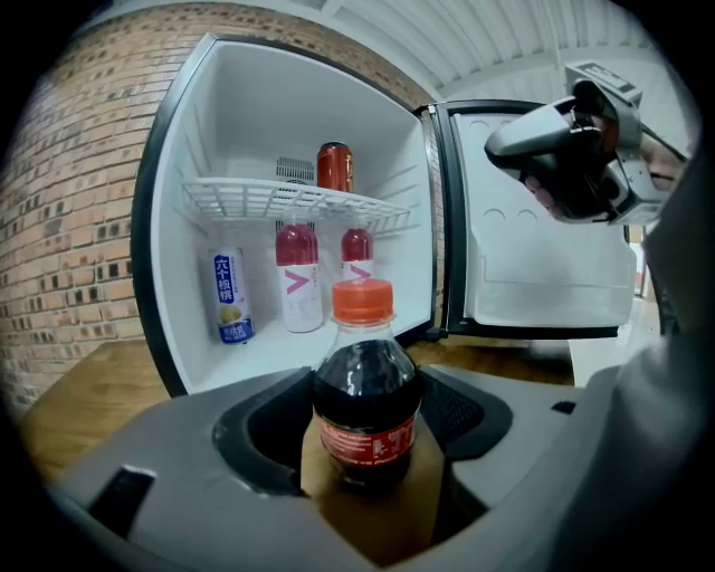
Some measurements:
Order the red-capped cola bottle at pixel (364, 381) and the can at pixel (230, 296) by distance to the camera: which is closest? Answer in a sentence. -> The nearer one is the red-capped cola bottle.
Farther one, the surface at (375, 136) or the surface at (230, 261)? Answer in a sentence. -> The surface at (375, 136) is farther.
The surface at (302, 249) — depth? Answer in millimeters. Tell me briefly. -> Close to 228 mm.
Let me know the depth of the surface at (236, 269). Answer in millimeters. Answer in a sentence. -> It's roughly 194 mm from the lens.
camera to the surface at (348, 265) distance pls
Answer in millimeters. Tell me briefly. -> Close to 306 mm.
